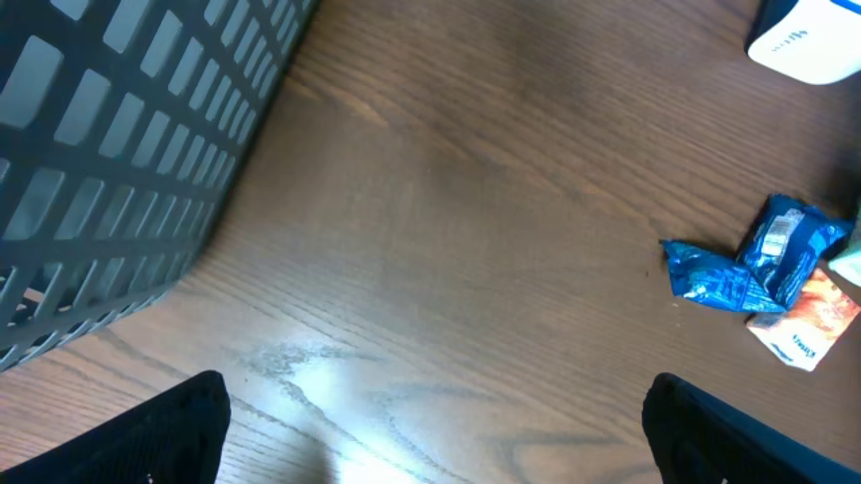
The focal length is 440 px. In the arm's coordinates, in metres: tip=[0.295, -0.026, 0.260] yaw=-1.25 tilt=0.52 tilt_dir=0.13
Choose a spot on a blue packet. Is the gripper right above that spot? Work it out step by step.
Blue packet: pixel (797, 233)
Going straight down, the gripper lands at: (396, 299)
Offset right in the image ≈ 0.328 m
Offset up in the image ≈ 0.058 m
Image right, in the arm's axes = (cos(yaw), sin(yaw)) = (cos(-1.25), sin(-1.25)) = (0.315, -0.949)
Image up, in the arm's axes = (-sin(yaw), cos(yaw)) = (0.949, 0.315)
Move = offset right * image right + offset up * image up = 0.328 * (0.315, -0.949) + 0.058 * (0.949, 0.315) = (0.158, -0.293) m
New position = tip + move = (0.295, -0.026) + (0.158, -0.293) = (0.453, -0.319) m
Distance to move = sqrt(0.158^2 + (-0.293)^2) = 0.333 m
Lined up (within 0.02 m)? 0.333 >= 0.02, so no
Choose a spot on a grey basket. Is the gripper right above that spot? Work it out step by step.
Grey basket: pixel (139, 78)
Going straight down, the gripper lands at: (396, 299)
Offset right in the image ≈ -0.110 m
Offset up in the image ≈ 0.103 m
Image right, in the arm's axes = (cos(yaw), sin(yaw)) = (cos(-1.25), sin(-1.25)) = (0.315, -0.949)
Image up, in the arm's axes = (-sin(yaw), cos(yaw)) = (0.949, 0.315)
Move = offset right * image right + offset up * image up = -0.110 * (0.315, -0.949) + 0.103 * (0.949, 0.315) = (0.063, 0.137) m
New position = tip + move = (0.295, -0.026) + (0.063, 0.137) = (0.358, 0.111) m
Distance to move = sqrt(0.063^2 + 0.137^2) = 0.151 m
Lined up (within 0.02 m)? 0.151 >= 0.02, so no
